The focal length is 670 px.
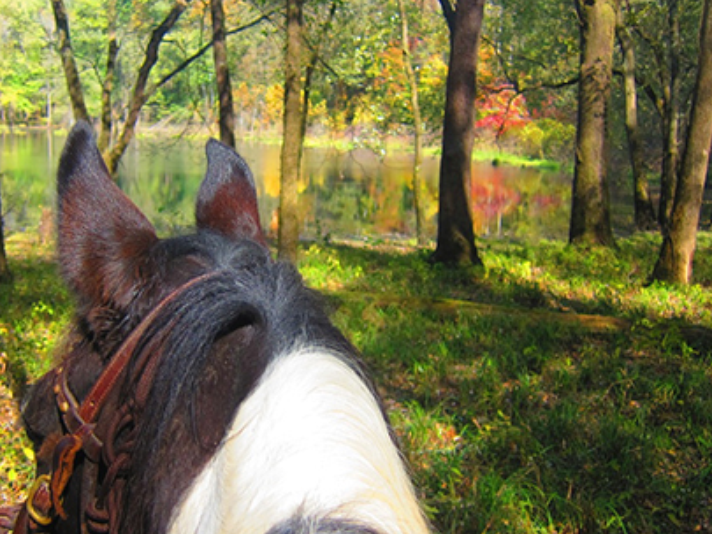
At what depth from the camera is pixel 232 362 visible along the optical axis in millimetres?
1080

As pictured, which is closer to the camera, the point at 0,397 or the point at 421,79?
the point at 0,397

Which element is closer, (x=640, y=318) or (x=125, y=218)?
(x=125, y=218)

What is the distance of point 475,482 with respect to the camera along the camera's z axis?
3586 millimetres

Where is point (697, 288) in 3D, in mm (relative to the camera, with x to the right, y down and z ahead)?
(3815, 257, 7885)

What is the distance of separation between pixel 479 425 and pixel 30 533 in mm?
3443

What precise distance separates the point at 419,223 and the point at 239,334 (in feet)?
46.7

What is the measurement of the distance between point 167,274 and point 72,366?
0.27 meters

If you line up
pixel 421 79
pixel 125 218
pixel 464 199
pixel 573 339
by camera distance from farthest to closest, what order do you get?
pixel 421 79, pixel 464 199, pixel 573 339, pixel 125 218

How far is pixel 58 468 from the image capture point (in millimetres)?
1097

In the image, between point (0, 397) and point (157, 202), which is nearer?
point (0, 397)

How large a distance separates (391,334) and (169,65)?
31.7 metres

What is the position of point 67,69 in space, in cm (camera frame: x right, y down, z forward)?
(-532, -365, 1196)

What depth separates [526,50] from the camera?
900 inches

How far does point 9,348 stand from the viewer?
5376 millimetres

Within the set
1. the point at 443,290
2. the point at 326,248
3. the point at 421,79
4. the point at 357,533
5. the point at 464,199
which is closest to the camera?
the point at 357,533

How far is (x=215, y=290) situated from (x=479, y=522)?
2.62 m

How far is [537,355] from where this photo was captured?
559cm

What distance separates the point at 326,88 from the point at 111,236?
18.0 meters

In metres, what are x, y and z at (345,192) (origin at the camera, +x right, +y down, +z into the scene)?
(-0.48, -3.08, 27.71)

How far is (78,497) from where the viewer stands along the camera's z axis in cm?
117

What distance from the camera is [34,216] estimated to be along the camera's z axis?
1750 cm

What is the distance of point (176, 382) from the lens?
1036 mm
